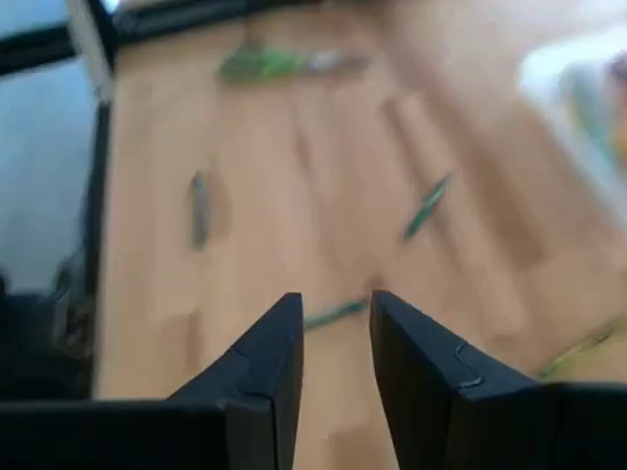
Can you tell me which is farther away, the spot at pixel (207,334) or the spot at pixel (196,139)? the spot at pixel (196,139)
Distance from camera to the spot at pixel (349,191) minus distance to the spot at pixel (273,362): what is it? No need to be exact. 0.36 m
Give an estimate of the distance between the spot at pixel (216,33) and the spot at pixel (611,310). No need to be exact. 0.57 m
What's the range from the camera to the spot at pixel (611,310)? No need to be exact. 0.34 m
